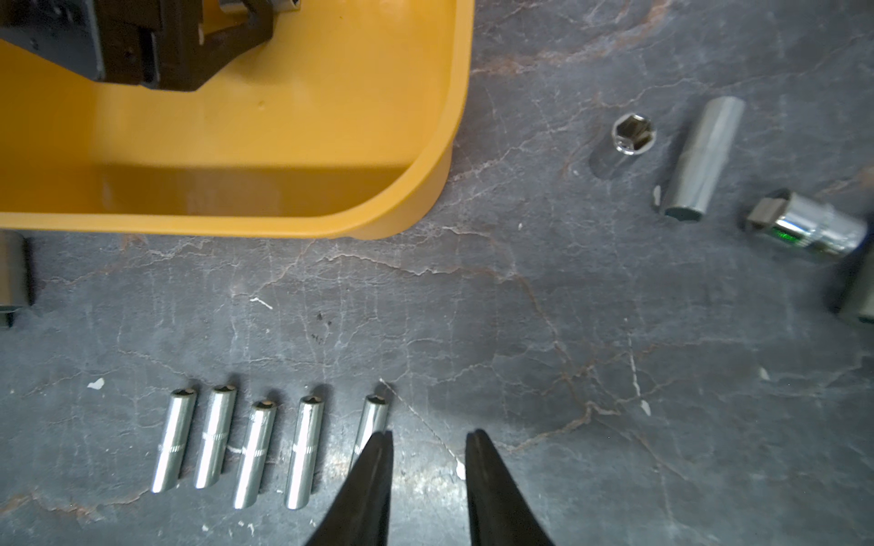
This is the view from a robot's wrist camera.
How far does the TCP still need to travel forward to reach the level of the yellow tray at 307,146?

0.118 m

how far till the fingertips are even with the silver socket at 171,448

0.042 m

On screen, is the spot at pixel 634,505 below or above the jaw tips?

below

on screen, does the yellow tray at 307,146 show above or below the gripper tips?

above

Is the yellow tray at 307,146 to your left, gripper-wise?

yes

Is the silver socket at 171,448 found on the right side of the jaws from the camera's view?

no

